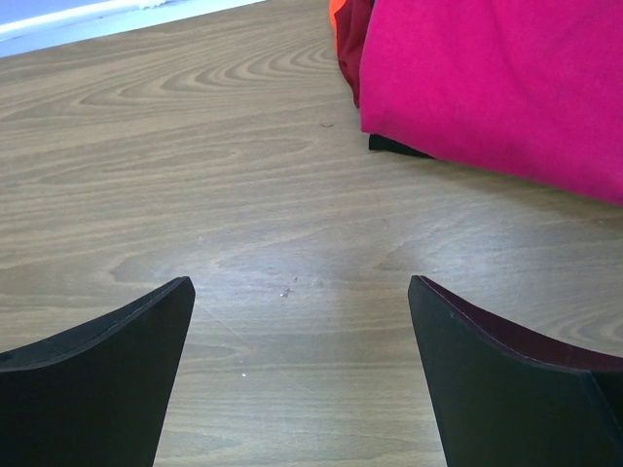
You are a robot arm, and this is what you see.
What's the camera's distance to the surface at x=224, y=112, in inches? ~13.3in
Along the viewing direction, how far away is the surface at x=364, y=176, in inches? ~12.0in
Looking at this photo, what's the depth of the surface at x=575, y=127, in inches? ~8.3in
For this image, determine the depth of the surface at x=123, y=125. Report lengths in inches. ~14.2in
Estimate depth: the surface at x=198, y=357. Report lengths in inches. ~12.6in
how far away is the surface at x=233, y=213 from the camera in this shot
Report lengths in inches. ~12.9in
